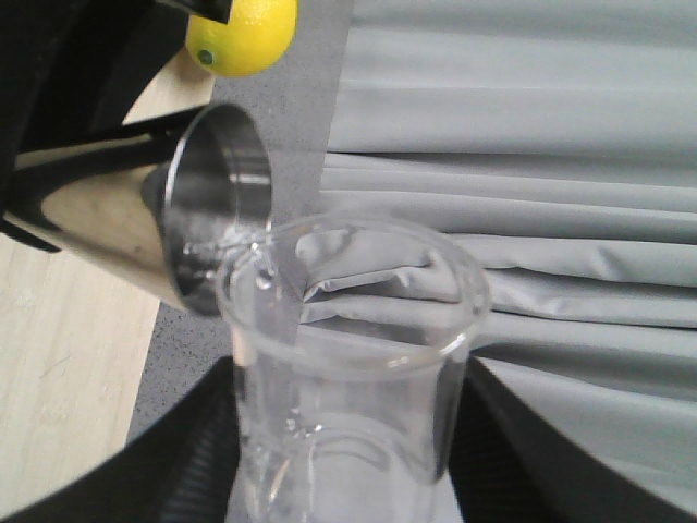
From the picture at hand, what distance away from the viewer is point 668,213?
1.916 ft

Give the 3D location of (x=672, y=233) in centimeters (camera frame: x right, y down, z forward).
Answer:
(34.7, -1.8, 58.3)

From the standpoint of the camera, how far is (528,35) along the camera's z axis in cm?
73.2

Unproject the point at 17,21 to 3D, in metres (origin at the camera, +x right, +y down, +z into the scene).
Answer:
(-0.061, -0.042, 0.098)

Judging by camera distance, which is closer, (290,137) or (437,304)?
(437,304)

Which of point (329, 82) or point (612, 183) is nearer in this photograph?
point (612, 183)

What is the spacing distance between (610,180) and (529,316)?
0.622ft

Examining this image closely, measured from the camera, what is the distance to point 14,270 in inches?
8.93

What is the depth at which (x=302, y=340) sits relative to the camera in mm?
130

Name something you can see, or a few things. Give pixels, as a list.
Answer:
- glass beaker (349,369)

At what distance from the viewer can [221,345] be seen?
46.8cm

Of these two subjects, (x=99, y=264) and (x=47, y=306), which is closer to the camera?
(x=99, y=264)

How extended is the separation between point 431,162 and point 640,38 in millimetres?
318

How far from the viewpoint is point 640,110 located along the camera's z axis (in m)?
0.628

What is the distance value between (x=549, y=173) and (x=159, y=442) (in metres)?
0.649

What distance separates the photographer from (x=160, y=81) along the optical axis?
0.966 feet

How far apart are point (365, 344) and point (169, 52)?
10.7 cm

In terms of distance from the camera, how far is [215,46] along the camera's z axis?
283 millimetres
